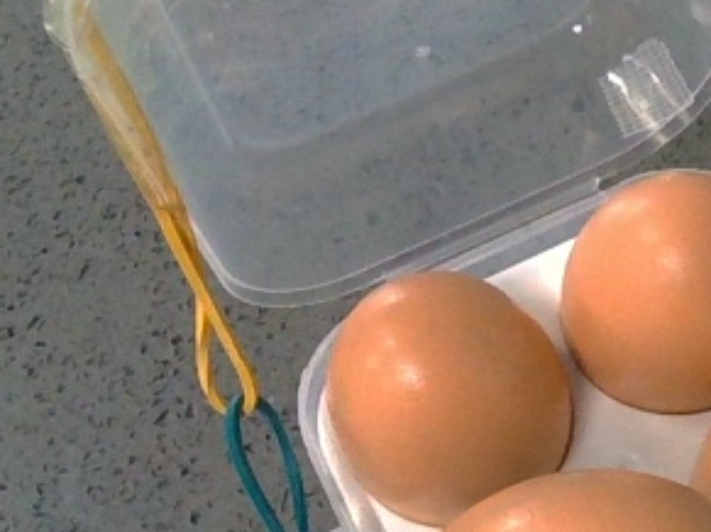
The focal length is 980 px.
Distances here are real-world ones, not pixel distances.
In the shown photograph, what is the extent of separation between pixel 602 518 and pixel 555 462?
0.275 feet

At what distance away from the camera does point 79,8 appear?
0.111 meters

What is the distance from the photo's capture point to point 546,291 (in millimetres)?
180

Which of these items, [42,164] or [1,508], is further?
[42,164]

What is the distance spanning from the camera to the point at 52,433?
0.230m

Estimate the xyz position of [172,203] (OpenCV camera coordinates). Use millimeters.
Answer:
(-25, -8, 141)

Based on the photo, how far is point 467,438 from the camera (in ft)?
0.484

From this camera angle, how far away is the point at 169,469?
0.216 m

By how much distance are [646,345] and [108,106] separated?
90 mm

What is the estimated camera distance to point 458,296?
0.508 feet

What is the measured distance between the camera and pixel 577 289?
16.7 centimetres

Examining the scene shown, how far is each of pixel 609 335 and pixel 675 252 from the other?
0.71 inches

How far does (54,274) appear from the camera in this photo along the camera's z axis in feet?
0.849

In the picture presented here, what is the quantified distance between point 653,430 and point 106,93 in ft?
0.338

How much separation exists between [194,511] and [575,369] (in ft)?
0.291

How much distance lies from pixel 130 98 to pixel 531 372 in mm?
72

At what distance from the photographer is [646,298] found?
0.155 meters

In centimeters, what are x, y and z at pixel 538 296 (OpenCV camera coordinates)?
(3.4, 0.6, 18.0)

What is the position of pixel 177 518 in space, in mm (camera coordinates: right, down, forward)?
(-37, 54, 208)
